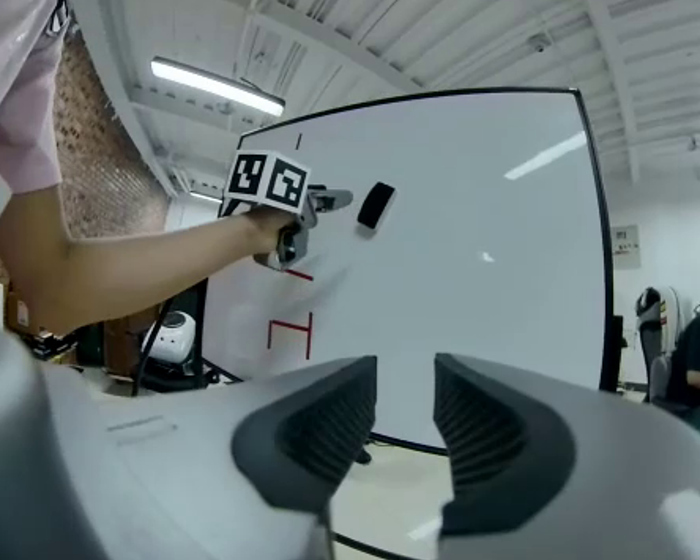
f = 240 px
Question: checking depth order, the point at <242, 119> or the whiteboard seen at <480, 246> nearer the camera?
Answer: Closer: the whiteboard seen at <480, 246>

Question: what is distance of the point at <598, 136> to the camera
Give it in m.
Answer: Roughly 1.41 m.

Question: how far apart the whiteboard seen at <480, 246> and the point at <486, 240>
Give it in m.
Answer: About 0.02 m apart.

